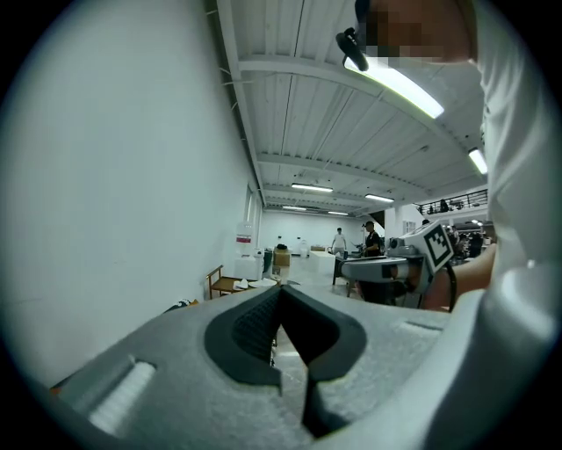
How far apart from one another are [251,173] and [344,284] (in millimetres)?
3749

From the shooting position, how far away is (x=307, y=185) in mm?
3522

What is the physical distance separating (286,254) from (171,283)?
435.8cm

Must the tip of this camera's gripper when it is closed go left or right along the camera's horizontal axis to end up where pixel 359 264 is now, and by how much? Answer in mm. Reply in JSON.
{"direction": "right", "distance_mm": 106}

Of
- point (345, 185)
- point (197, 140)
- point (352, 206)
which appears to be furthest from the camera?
point (352, 206)

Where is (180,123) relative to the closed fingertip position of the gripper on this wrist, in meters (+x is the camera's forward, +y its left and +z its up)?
(0.515, 0.660, 0.705)

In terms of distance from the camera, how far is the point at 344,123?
5.206 feet

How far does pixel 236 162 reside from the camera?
1.93 m

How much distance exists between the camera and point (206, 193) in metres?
1.17

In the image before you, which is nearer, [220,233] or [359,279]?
[359,279]

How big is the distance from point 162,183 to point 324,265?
4.36 metres

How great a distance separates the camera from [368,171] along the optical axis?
2.80 metres

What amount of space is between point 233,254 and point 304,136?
2367 millimetres

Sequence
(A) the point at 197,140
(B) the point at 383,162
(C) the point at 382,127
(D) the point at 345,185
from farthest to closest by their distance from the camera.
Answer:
1. (D) the point at 345,185
2. (B) the point at 383,162
3. (C) the point at 382,127
4. (A) the point at 197,140

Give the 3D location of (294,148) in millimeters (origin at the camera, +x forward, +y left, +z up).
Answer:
(2389, -285, 1461)

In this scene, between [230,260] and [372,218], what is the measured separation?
18.361ft

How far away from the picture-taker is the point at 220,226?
5.185ft

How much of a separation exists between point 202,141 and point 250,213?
313.9 cm

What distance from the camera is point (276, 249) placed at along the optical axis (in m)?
5.00

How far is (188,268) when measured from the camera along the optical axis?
913mm

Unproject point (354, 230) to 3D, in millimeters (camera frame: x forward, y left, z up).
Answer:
(5035, -3050, -330)

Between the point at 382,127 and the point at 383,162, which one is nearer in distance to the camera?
the point at 382,127

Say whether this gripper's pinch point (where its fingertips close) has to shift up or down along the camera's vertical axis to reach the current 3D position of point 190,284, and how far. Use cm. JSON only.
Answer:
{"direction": "down", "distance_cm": 45.9}

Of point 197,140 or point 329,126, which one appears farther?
point 329,126

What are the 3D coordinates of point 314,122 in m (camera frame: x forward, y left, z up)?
(1.682, -0.521, 1.503)

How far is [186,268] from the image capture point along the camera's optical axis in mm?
888

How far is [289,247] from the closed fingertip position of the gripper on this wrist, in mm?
4978
